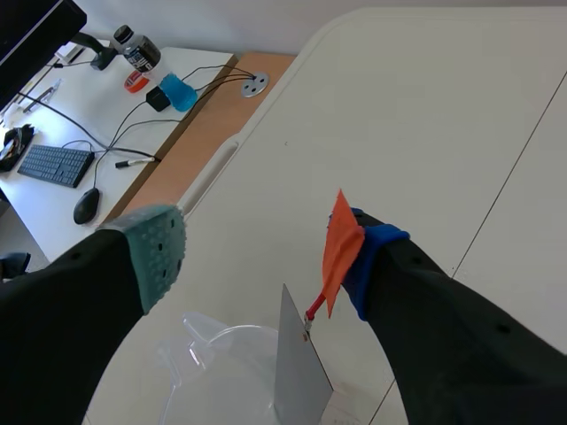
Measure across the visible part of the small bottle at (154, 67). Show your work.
Physical size ≈ 5.7 cm
Edge pixels: (146, 76), (163, 59)
Size in the image = √((163 − 146)² + (76 − 59)²) = 24 px
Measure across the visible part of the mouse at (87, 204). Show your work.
Physical size ≈ 10.1 cm
Edge pixels: (78, 224), (96, 188)
Size in the image = √((96 − 78)² + (224 − 188)²) = 40 px
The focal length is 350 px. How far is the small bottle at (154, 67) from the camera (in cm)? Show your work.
Distance from the camera = focal length × physical size / size in the image = 350 × 5.7 / 24 = 83.1 cm
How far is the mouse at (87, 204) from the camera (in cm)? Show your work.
Distance from the camera = focal length × physical size / size in the image = 350 × 10.1 / 40 = 88.4 cm
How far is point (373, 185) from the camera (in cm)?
29.7
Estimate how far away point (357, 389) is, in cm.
23.0
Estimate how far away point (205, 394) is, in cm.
19.9
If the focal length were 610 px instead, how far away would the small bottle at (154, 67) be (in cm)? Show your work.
Distance from the camera = focal length × physical size / size in the image = 610 × 5.7 / 24 = 144.9 cm
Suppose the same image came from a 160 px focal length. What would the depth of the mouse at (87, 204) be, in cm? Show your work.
Distance from the camera = focal length × physical size / size in the image = 160 × 10.1 / 40 = 40.4 cm
